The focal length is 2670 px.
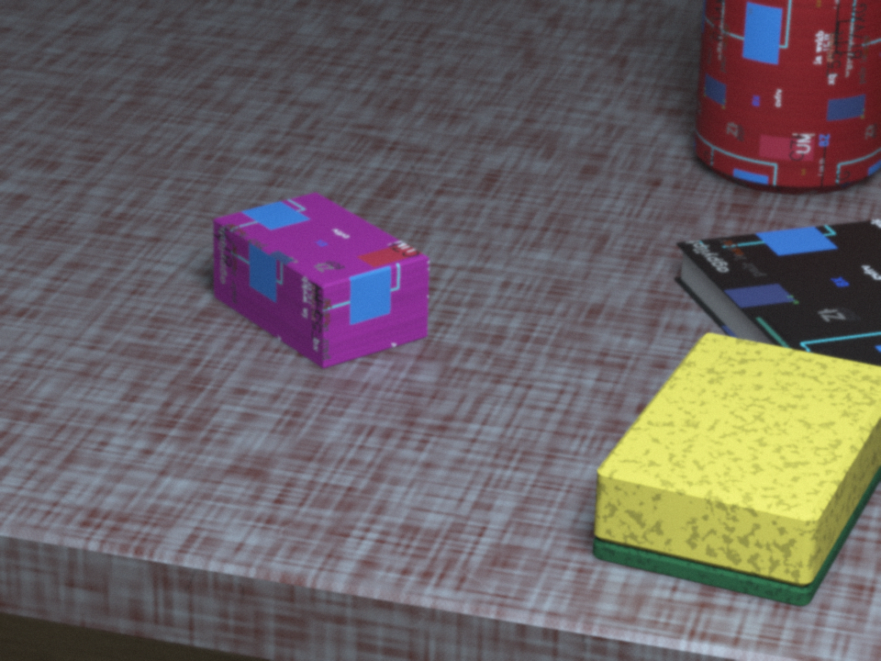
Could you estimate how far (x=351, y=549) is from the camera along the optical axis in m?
0.760

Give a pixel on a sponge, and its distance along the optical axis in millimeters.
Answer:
[744, 470], 746 millimeters

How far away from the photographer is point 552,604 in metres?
0.736

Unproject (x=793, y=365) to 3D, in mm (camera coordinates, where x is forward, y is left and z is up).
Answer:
(806, -106, -11)

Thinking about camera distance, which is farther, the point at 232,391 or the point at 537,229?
the point at 537,229

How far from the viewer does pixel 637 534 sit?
2.456 ft

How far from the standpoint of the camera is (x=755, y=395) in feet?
2.584

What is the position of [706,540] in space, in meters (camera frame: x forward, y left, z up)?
(0.740, -0.074, -0.058)

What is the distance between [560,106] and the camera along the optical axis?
1.079 metres

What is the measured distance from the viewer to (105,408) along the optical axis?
32.82 inches

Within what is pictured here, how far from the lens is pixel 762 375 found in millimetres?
800

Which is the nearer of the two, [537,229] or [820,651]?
[820,651]

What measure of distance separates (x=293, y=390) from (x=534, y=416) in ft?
0.254

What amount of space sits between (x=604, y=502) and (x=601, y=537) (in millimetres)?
11

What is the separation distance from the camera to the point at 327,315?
85.4 cm

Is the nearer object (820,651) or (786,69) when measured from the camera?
(820,651)

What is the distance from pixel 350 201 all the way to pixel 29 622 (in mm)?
973

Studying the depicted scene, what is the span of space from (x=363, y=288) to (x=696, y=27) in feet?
1.180
